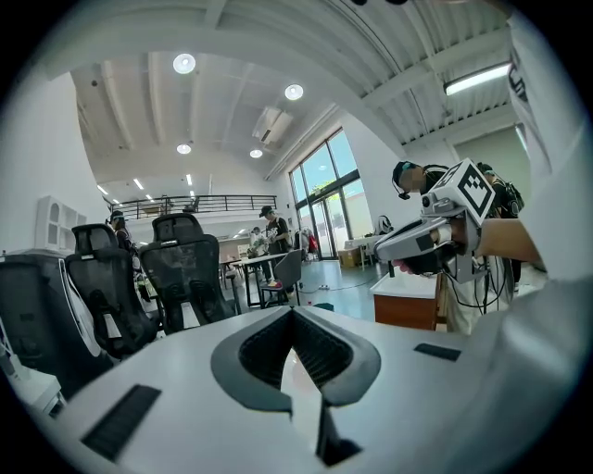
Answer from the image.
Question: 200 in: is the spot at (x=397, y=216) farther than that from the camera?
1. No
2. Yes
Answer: 1

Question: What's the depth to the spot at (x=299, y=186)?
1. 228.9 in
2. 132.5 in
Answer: 1

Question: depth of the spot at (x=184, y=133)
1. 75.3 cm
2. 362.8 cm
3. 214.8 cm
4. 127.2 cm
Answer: 2

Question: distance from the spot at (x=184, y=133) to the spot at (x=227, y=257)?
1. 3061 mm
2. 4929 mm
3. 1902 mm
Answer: 2

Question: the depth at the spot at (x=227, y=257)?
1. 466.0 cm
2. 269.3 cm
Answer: 1

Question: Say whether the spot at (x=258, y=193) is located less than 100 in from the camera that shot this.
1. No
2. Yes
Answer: 1

